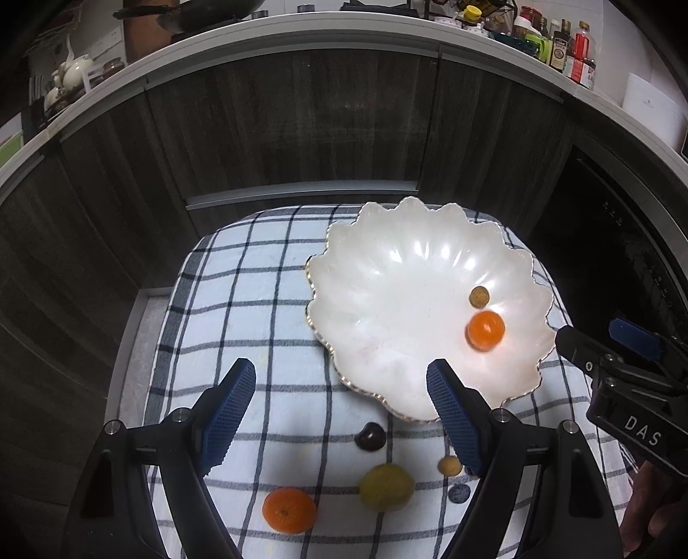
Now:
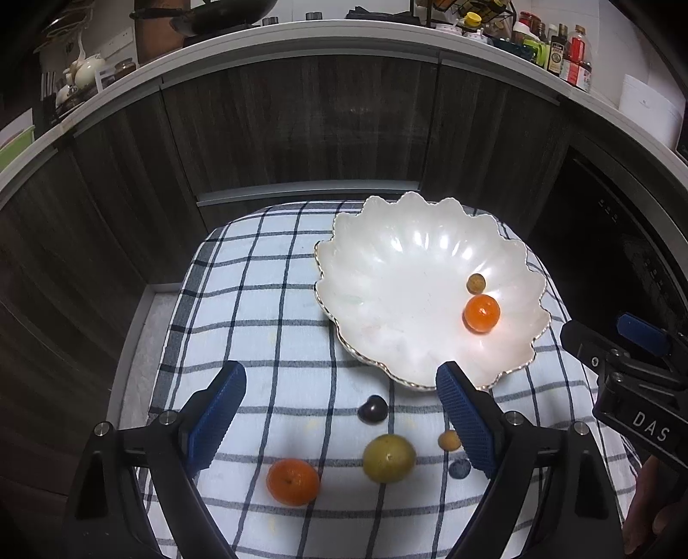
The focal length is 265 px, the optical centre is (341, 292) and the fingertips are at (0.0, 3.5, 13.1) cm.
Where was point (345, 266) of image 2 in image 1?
[340, 280]
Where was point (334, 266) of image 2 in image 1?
[328, 281]
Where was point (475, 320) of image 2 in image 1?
[479, 338]
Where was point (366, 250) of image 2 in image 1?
[362, 262]
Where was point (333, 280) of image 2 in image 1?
[327, 297]
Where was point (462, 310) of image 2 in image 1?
[465, 326]
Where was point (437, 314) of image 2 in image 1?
[438, 331]
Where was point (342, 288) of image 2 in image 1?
[337, 305]
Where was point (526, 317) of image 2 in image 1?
[532, 335]
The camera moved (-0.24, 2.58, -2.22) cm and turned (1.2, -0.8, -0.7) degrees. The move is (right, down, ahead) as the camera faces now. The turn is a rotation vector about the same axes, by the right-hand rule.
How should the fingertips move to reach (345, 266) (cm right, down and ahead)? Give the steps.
In image 1: (340, 280)
Lens distortion: small
Corrected for the turn = (340, 280) rotated by (-1.2, 0.8, 0.7) degrees = (344, 286)
Shift in y = 286 − 266 = 20 px
Pixels from centre = 286 − 292 = -6 px
Depth = (focal length × move down − pixels from centre × move ahead) / shift = (265 × 2.58 − (-6) × (-2.22)) / 20 = (683.7 − 13.32) / 20 = 670.38 / 20 = 33.5 cm
Right of the camera = (x − centre x) × depth / focal length = (345 − 341) × 33.5 / 265 = 0.5 cm
Down from the camera = (y − centre y) × depth / focal length = (266 − 292) × 33.5 / 265 = -3.3 cm
Offset = (right, down, depth) − fingertips = (0.5, -3.3, 33.5) − (0.0, 3.5, 13.1) = (0.5, -6.8, 20.4) cm
Between the fingers? no
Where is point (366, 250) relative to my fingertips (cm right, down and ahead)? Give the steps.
In image 1: (362, 262)
Lens distortion: small
Corrected for the turn = (362, 262) rotated by (-1.2, 0.8, 0.7) degrees = (366, 268)
Shift in y = 268 − 250 = 18 px
Pixels from centre = 268 − 292 = -24 px
Depth = (focal length × move down − pixels from centre × move ahead) / shift = (265 × 2.58 − (-24) × (-2.22)) / 18 = (683.7 − 53.28) / 18 = 630.42 / 18 = 35.0 cm
Right of the camera = (x − centre x) × depth / focal length = (366 − 341) × 35.0 / 265 = 3.3 cm
Down from the camera = (y − centre y) × depth / focal length = (250 − 292) × 35.0 / 265 = -5.5 cm
Offset = (right, down, depth) − fingertips = (3.3, -5.5, 35.0) − (0.0, 3.5, 13.1) = (3.3, -9.0, 21.9) cm
Between the fingers? no
